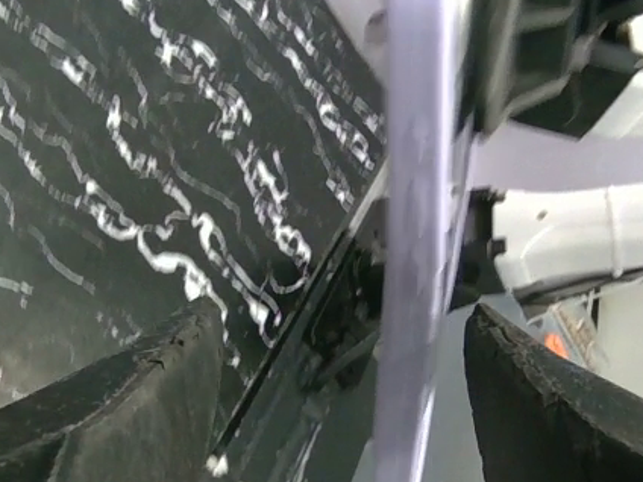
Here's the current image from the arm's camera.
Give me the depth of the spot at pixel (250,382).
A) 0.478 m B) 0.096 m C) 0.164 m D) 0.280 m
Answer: A)
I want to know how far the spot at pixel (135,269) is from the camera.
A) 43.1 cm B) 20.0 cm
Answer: A)
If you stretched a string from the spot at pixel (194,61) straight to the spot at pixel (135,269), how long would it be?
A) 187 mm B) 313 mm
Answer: A)
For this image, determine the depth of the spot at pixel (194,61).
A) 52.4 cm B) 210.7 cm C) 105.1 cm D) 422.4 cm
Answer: A)
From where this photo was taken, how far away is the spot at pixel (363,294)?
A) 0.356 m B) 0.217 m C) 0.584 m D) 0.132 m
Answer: C)
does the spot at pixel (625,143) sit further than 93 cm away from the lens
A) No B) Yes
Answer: A)
